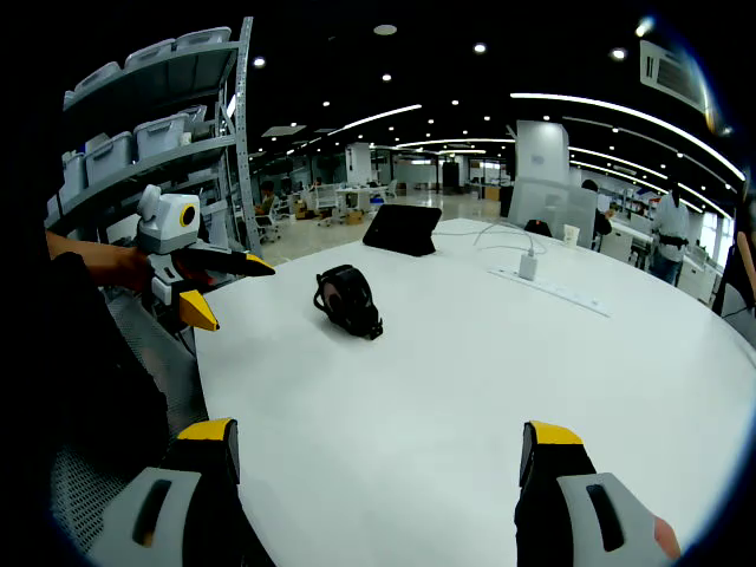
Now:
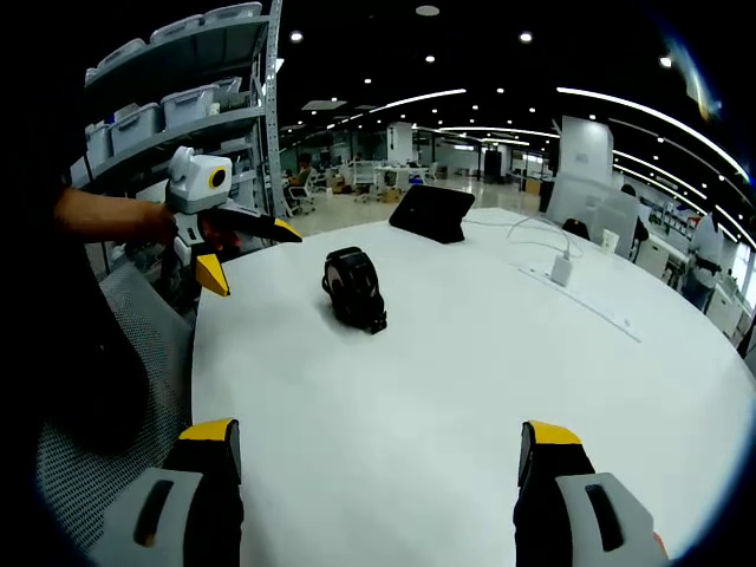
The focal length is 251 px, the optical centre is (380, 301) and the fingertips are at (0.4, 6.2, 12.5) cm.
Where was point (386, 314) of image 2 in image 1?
[382, 321]
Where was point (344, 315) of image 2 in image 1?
[344, 326]
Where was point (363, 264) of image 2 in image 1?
[357, 278]
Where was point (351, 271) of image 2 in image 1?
[347, 285]
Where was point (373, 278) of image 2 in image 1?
[367, 290]
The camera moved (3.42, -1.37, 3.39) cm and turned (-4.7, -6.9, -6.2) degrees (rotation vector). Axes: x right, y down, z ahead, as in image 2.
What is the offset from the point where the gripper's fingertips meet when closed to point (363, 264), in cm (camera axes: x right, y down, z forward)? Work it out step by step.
In image 1: (357, 278)
Lens distortion: small
With the camera's turn undone = (357, 278) rotated by (4.7, 6.9, 6.2) degrees = (391, 256)
Disparity in x = 391 − 363 = 28 px
Pixels from centre = 391 − 380 = 11 px
Depth = (focal length × move right − pixels from centre × move ahead) ÷ disparity = (251 × 3.42 − 11 × 3.39) ÷ 28 = (858.42 − 37.29) ÷ 28 = 821.13 ÷ 28 = 29.3 cm
Right of the camera = (x − centre x) × depth ÷ focal length = (363 − 380) × 29.3 ÷ 251 = -2.0 cm
Down from the camera = (y − centre y) × depth ÷ focal length = (264 − 301) × 29.3 ÷ 251 = -4.3 cm
Offset = (right, down, depth) − fingertips = (-2.0, -4.3, 29.3) − (0.4, 6.2, 12.5) = (-2.4, -10.5, 16.8) cm
Between the fingers? no
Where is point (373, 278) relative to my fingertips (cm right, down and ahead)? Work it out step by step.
In image 1: (367, 290)
Lens distortion: small
With the camera's turn undone = (367, 290) rotated by (4.7, 6.9, 6.2) degrees = (400, 270)
Disparity in x = 400 − 373 = 27 px
Pixels from centre = 400 − 380 = 20 px
Depth = (focal length × move right − pixels from centre × move ahead) ÷ disparity = (251 × 3.42 − 20 × 3.39) ÷ 27 = (858.42 − 67.8) ÷ 27 = 790.62 ÷ 27 = 29.3 cm
Right of the camera = (x − centre x) × depth ÷ focal length = (373 − 380) × 29.3 ÷ 251 = -0.8 cm
Down from the camera = (y − centre y) × depth ÷ focal length = (278 − 301) × 29.3 ÷ 251 = -2.7 cm
Offset = (right, down, depth) − fingertips = (-0.8, -2.7, 29.3) − (0.4, 6.2, 12.5) = (-1.2, -8.9, 16.8) cm
Between the fingers? no
